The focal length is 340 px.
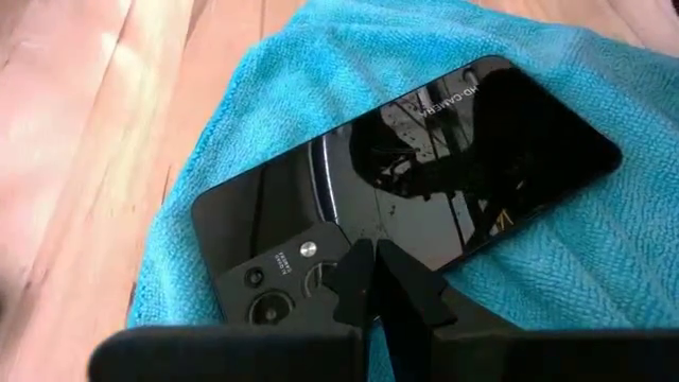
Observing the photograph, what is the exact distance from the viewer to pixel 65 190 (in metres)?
0.163

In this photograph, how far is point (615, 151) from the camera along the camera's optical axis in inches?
5.05

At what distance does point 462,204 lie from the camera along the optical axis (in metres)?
0.125

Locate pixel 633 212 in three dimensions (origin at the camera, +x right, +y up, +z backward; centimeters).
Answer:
(10.4, -0.7, -12.1)

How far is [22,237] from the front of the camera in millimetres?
152

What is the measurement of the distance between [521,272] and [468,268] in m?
0.017

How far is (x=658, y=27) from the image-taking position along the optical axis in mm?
172

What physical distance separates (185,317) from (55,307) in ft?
0.207

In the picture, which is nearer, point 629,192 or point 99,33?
point 629,192

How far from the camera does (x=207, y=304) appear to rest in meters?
0.119

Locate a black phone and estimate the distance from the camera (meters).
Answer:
[403, 180], 0.131 meters

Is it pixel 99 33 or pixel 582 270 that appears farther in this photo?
pixel 99 33

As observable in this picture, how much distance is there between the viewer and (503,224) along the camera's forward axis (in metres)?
0.120

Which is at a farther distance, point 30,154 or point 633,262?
point 30,154

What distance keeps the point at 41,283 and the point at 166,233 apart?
0.196ft

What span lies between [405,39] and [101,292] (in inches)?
6.94

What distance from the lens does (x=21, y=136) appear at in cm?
18.4

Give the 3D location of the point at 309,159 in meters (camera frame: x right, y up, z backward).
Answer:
(-0.014, 0.014, -0.141)
